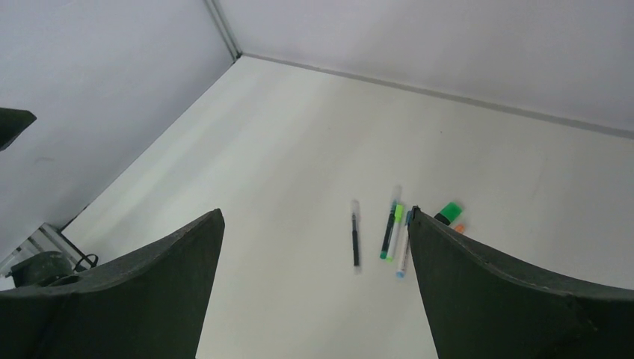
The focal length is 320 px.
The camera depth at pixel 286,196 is 67.3 cm.
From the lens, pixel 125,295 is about 7.2 cm away.
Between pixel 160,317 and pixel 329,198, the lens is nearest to pixel 160,317.
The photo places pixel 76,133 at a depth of 78.0 cm.
